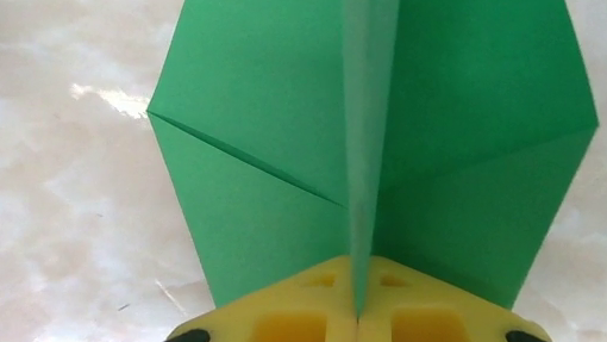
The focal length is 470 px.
> Along the gripper's axis, how far is the point seen at x=274, y=111 ahead of the jaws (centimetres)? Leave out the unit.
2.2
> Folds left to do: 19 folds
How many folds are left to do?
There are 19 folds left to do.
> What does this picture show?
It shows a folded green paper object at the tips of yellow gripper fingers, above a pale, marble-look surface.
> Figure out whether the point seen at x=274, y=111 lies left or right of the hand.
left
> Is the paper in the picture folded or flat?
Folded, with visible creases
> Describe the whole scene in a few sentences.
A folded piece of green paper is seen close up, with one part standing up toward the camera between yellow gripper fingers. Its wide, creased sides spread out to the left and right. Beneath it is a shiny, pale surface with a mottled, marble-like pattern.
